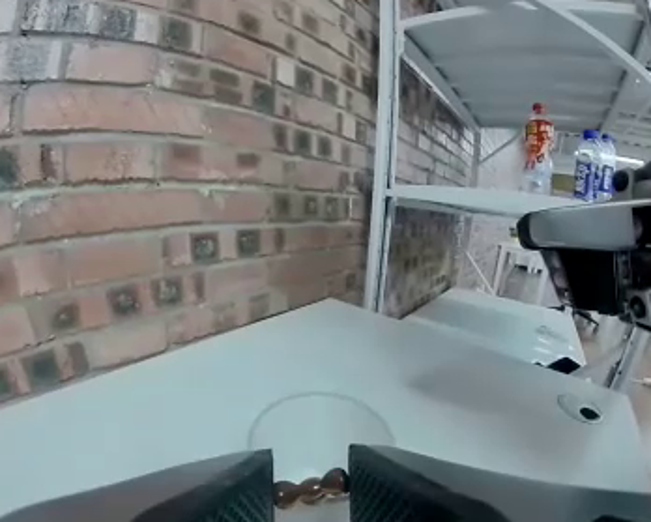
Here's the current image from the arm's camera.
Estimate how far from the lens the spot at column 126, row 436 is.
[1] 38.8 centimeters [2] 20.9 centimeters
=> 2
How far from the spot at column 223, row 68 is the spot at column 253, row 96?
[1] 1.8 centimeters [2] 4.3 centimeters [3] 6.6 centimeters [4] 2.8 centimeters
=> 3
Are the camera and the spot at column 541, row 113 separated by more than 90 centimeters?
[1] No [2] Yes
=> 1
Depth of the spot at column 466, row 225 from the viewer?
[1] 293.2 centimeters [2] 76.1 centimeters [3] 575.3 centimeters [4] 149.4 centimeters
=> 4
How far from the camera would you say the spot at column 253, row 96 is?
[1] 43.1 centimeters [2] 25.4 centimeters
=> 1
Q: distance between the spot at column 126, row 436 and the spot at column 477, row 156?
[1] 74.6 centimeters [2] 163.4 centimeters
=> 2
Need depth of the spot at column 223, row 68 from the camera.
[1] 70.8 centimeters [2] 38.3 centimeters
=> 2
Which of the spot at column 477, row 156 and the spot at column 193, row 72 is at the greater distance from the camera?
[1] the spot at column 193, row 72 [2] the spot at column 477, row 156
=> 2
